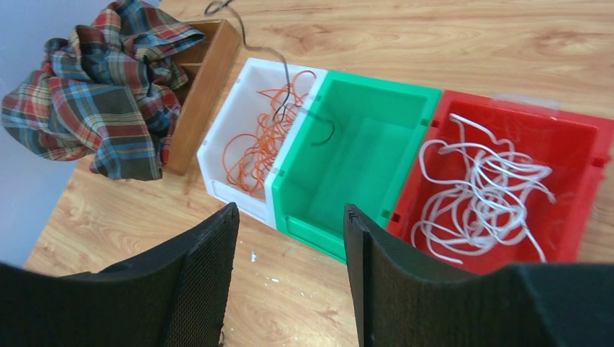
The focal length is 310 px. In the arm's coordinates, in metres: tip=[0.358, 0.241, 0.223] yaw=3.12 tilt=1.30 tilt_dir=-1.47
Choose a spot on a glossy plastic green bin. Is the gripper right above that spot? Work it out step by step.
Glossy plastic green bin: pixel (350, 170)
Spot straight below the gripper: (378, 263)
Error right in the image ≈ -0.022 m
Error up in the image ≈ 0.109 m
Image right, in the arm's axes = (cos(yaw), sin(yaw)) = (cos(3.12), sin(3.12)) = (-1.000, 0.022)
Image up, in the arm's axes = (-sin(yaw), cos(yaw)) = (-0.022, -1.000)
Move = error right × image right + error up × image up = -0.022 × (-1.000, 0.022) + 0.109 × (-0.022, -1.000) = (0.020, -0.109) m
New position = tip + move = (0.358, 0.241) + (0.020, -0.109) = (0.378, 0.132) m
Distance to move = √(0.020² + (-0.109)²) = 0.111 m
Lined up (within 0.02 m)? 0.111 ≥ 0.02, so no
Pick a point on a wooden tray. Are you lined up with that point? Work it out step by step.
Wooden tray: pixel (205, 61)
Spot straight below the gripper: (378, 263)
Error right in the image ≈ -0.228 m
Error up in the image ≈ 0.308 m
Image right, in the arm's axes = (cos(yaw), sin(yaw)) = (cos(3.12), sin(3.12)) = (-1.000, 0.022)
Image up, in the arm's axes = (-sin(yaw), cos(yaw)) = (-0.022, -1.000)
Move = error right × image right + error up × image up = -0.228 × (-1.000, 0.022) + 0.308 × (-0.022, -1.000) = (0.221, -0.313) m
New position = tip + move = (0.358, 0.241) + (0.221, -0.313) = (0.579, -0.072) m
Distance to move = √(0.221² + (-0.313)²) = 0.383 m
Lined up (within 0.02 m)? 0.383 ≥ 0.02, so no
